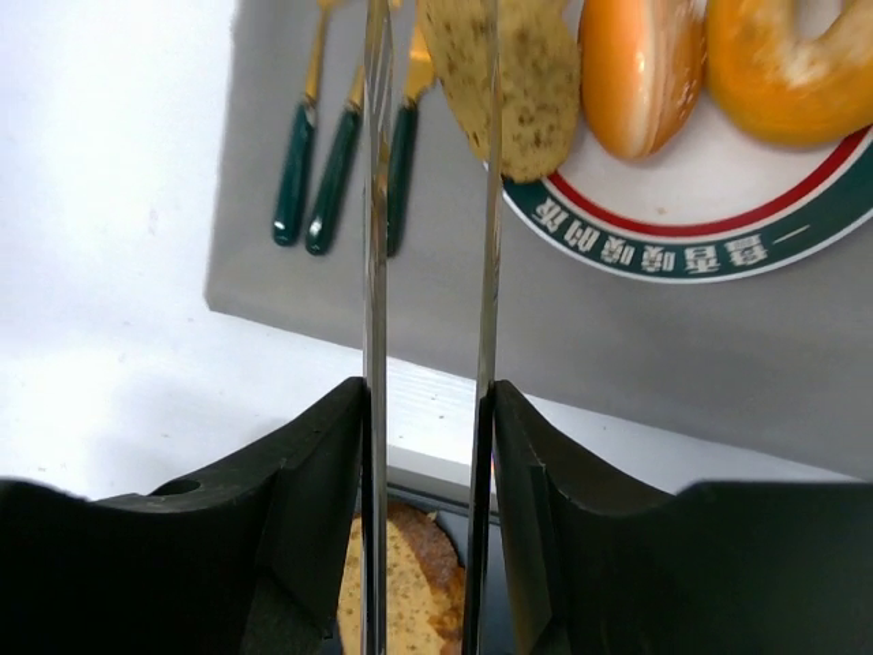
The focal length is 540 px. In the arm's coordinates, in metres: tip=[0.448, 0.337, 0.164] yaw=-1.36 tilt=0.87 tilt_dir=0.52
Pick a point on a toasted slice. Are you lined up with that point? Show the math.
Toasted slice: pixel (426, 573)
Where the gripper would land if it went straight down: (530, 347)
Offset right in the image ~ -0.054 m
Offset up in the image ~ -0.125 m
Image right, in the arm's axes = (cos(yaw), sin(yaw)) = (cos(-1.36), sin(-1.36)) = (0.209, -0.978)
Image up, in the arm's axes = (-sin(yaw), cos(yaw)) = (0.978, 0.209)
Move = offset right * image right + offset up * image up = -0.054 * (0.209, -0.978) + (-0.125) * (0.978, 0.209) = (-0.134, 0.027) m
Target = tip + move = (0.448, 0.337) + (-0.134, 0.027) = (0.314, 0.364) m
Length of the move = sqrt((-0.134)**2 + 0.027**2) = 0.137 m
Lined up (within 0.02 m)? 0.137 >= 0.02, so no
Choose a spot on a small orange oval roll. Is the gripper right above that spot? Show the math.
Small orange oval roll: pixel (641, 47)
Where the gripper would land if it went straight down: (530, 347)
Offset right in the image ~ 0.054 m
Offset up in the image ~ 0.119 m
Image right, in the arm's axes = (cos(yaw), sin(yaw)) = (cos(-1.36), sin(-1.36)) = (0.209, -0.978)
Image up, in the arm's axes = (-sin(yaw), cos(yaw)) = (0.978, 0.209)
Move = offset right * image right + offset up * image up = 0.054 * (0.209, -0.978) + 0.119 * (0.978, 0.209) = (0.128, -0.028) m
Target = tip + move = (0.448, 0.337) + (0.128, -0.028) = (0.576, 0.309) m
Length of the move = sqrt(0.128**2 + (-0.028)**2) = 0.131 m
Lined up (within 0.02 m)? 0.131 >= 0.02, so no
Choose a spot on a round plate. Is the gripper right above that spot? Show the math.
Round plate: pixel (723, 205)
Where the gripper would land if it went straight down: (530, 347)
Offset right in the image ~ 0.089 m
Offset up in the image ~ 0.068 m
Image right, in the arm's axes = (cos(yaw), sin(yaw)) = (cos(-1.36), sin(-1.36)) = (0.209, -0.978)
Image up, in the arm's axes = (-sin(yaw), cos(yaw)) = (0.978, 0.209)
Move = offset right * image right + offset up * image up = 0.089 * (0.209, -0.978) + 0.068 * (0.978, 0.209) = (0.085, -0.073) m
Target = tip + move = (0.448, 0.337) + (0.085, -0.073) = (0.533, 0.264) m
Length of the move = sqrt(0.085**2 + (-0.073)**2) = 0.112 m
Lined up (within 0.02 m)? 0.112 >= 0.02, so no
